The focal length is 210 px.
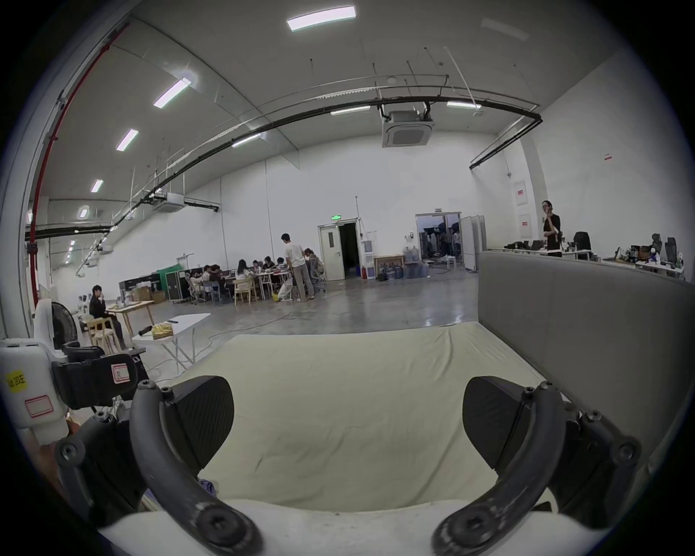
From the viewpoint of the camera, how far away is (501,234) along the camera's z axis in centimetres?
587.1

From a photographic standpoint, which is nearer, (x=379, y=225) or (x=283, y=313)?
(x=283, y=313)

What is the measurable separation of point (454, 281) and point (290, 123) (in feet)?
21.610

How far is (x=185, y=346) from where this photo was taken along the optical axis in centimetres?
238.3

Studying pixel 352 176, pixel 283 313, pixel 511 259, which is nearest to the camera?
pixel 511 259

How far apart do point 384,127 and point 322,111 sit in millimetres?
1161

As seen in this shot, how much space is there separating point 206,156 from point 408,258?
619.7cm

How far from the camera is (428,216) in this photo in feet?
21.297

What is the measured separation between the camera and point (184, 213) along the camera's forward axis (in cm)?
752.0

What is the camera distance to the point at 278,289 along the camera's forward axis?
5636mm

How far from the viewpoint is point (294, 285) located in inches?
198.03

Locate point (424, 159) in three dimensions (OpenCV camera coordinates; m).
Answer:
(2.632, -4.084, 6.009)

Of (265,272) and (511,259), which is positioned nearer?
(511,259)

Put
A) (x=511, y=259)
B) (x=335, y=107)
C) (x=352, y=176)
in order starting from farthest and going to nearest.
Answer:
(x=352, y=176) > (x=335, y=107) > (x=511, y=259)

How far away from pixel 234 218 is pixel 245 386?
8.149m

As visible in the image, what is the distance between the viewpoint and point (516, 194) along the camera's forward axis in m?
5.333

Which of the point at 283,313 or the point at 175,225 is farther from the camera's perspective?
the point at 175,225

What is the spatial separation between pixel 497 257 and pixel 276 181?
7685 mm

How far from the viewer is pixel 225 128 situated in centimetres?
400.3

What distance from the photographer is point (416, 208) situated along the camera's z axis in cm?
634.9

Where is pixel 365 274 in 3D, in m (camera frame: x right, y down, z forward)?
(0.589, -0.136, 6.876)

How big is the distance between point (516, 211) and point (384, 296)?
614.3 centimetres

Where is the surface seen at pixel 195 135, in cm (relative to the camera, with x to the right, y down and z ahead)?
(-425.7, -401.1, 377.2)
